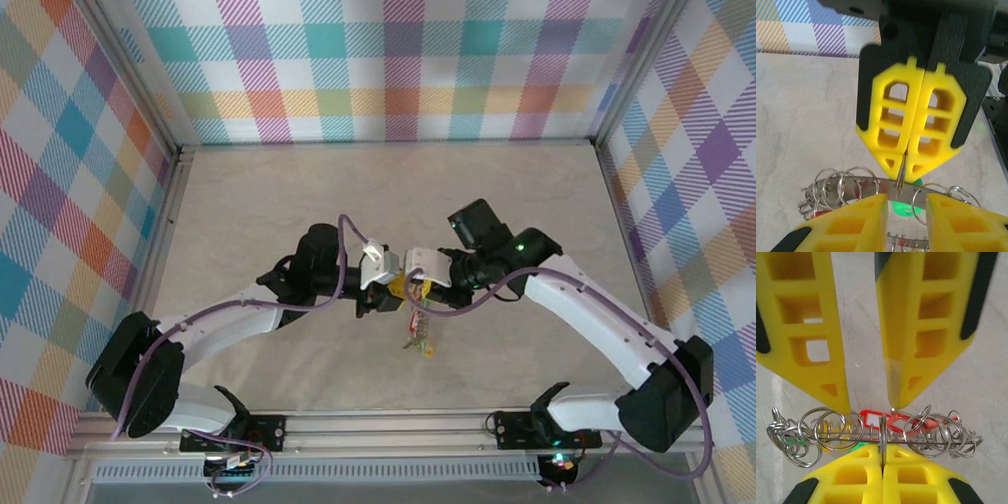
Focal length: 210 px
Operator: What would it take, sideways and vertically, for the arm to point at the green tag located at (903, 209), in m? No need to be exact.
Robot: left by 0.00m, down by 0.02m
